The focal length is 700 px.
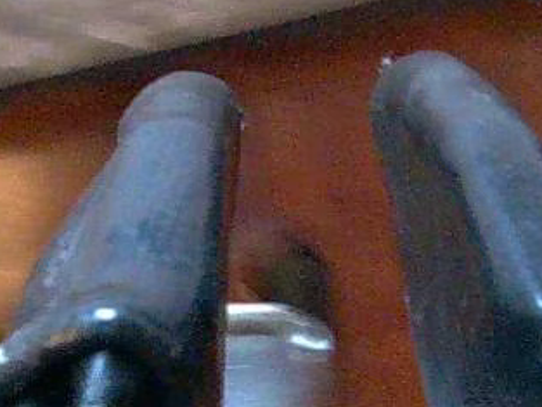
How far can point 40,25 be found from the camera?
1.552 ft

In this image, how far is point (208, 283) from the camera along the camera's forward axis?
0.066 meters

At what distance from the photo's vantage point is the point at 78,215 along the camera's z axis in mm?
69

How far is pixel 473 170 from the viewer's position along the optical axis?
2.57 inches

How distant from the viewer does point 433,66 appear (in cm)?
8.2
